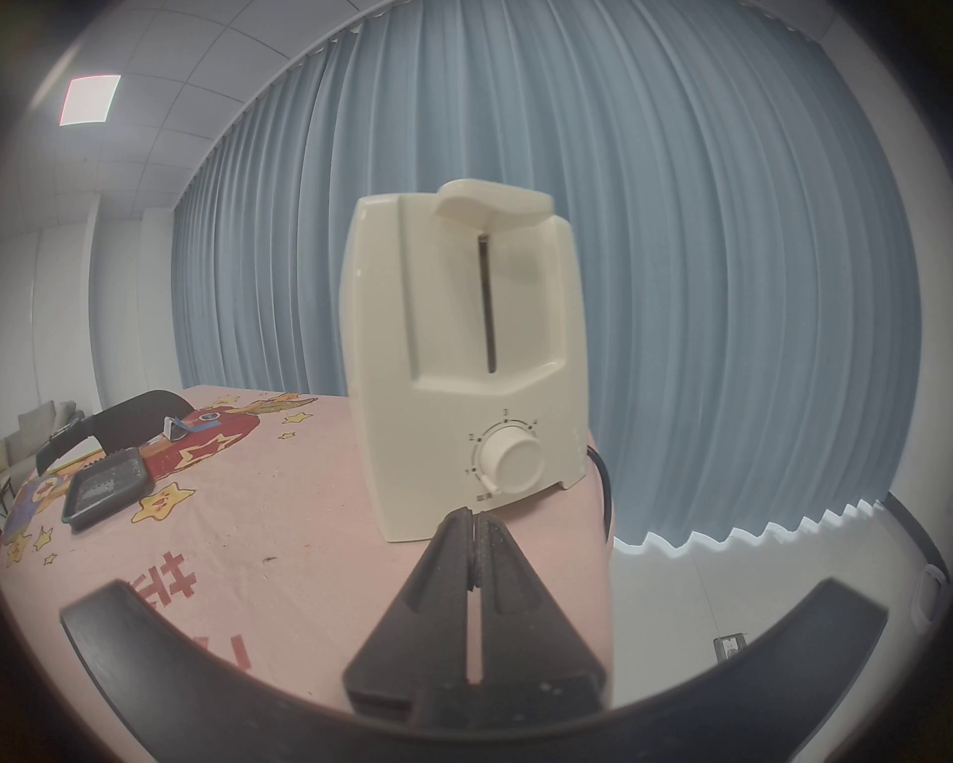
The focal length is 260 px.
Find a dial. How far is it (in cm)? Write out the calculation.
Location: (510, 459)
Endpoints: (475, 462), (543, 459)
Apparent size = sqrt((543 - 475)^2 + (462 - 459)^2) = 68 px
Real size ≈ 3.1 cm
Distance from the camera = focal length * real size / apparent size = 260 * 3.1 / 68 = 11.9 cm
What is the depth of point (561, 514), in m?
0.126
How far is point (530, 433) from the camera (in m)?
0.122
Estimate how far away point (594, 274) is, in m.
0.674
